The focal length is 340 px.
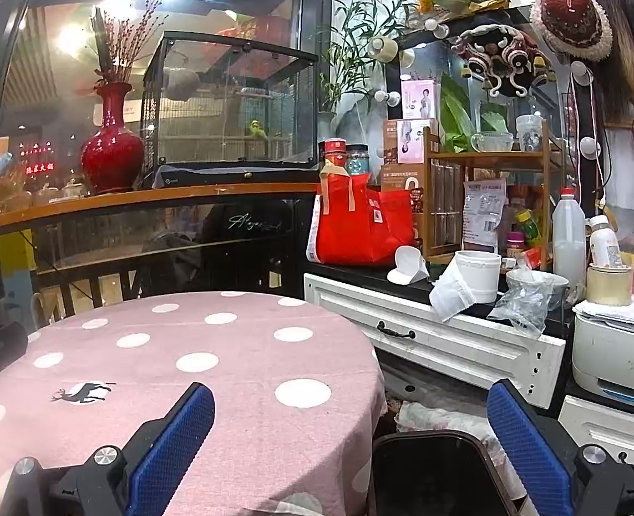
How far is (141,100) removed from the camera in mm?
1148

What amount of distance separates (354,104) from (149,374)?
1.327 metres

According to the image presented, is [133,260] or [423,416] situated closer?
[423,416]

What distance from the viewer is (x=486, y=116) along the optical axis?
0.970m

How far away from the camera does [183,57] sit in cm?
93.5

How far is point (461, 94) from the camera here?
81.8 centimetres

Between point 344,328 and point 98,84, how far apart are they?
1105 millimetres

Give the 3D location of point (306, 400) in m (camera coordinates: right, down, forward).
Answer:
(-0.015, 0.171, 0.389)

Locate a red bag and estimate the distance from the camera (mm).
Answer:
(359, 226), 913 mm

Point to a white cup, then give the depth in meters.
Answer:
[478, 274], 0.612 meters

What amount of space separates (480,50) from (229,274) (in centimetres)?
139.3

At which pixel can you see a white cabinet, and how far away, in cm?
[440, 337], 68.3 cm

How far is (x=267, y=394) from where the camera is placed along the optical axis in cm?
40.6

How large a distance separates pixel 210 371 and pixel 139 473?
43.3cm

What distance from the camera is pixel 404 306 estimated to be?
0.759 meters

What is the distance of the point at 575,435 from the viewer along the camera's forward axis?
0.439 metres

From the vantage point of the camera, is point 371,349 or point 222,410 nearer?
point 222,410

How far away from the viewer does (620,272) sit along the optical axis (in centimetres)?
41.9

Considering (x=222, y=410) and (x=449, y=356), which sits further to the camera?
(x=449, y=356)

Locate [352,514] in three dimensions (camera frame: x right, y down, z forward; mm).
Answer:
(38, 331, 349)

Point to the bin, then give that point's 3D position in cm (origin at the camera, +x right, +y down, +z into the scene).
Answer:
(442, 504), at (24.2, 49.1, 51.6)
